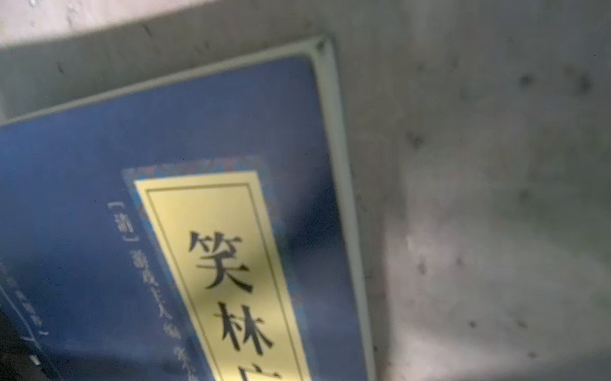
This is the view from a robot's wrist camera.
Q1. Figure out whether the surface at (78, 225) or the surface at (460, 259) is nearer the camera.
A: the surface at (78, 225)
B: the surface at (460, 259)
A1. B: the surface at (460, 259)

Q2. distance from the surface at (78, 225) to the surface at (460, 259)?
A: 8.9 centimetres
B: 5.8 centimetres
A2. A: 8.9 centimetres

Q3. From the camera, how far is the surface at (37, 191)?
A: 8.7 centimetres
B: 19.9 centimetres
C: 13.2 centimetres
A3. A: 8.7 centimetres

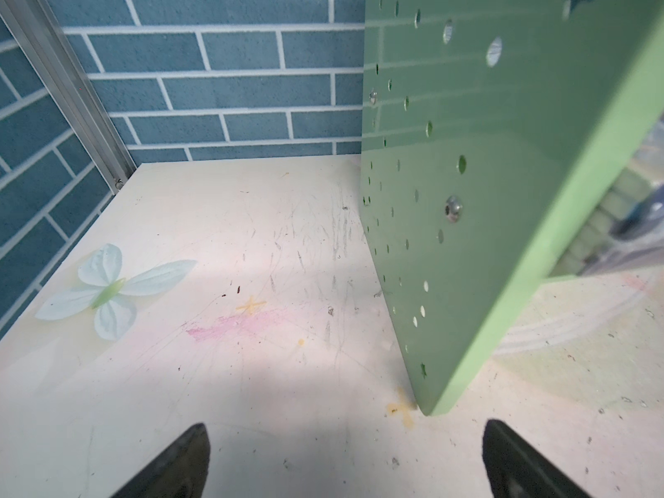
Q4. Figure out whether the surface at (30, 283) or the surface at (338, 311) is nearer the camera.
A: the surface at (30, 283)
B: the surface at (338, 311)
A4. B: the surface at (338, 311)

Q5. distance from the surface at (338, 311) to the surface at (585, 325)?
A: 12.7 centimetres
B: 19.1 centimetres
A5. B: 19.1 centimetres

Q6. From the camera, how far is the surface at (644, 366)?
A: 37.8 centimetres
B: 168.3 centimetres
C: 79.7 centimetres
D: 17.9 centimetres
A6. D: 17.9 centimetres

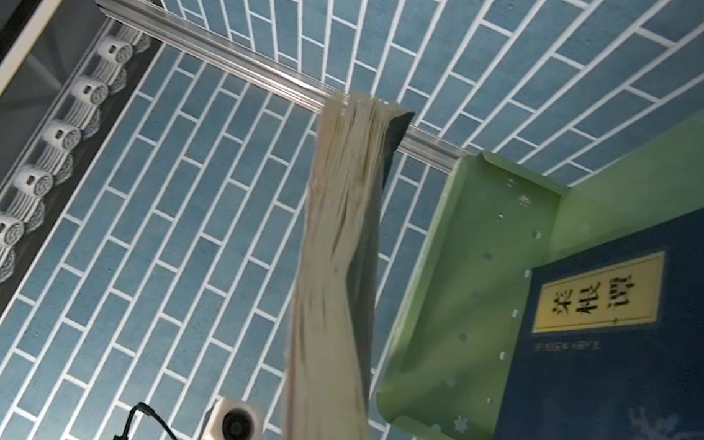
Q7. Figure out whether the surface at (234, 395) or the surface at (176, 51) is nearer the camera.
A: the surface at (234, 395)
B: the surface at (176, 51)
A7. A: the surface at (234, 395)

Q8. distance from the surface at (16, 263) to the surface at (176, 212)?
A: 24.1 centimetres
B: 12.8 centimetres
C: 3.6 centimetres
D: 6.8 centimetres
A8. A: 24.1 centimetres

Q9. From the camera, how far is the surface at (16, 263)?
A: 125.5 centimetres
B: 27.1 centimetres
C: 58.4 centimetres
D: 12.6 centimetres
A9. C: 58.4 centimetres

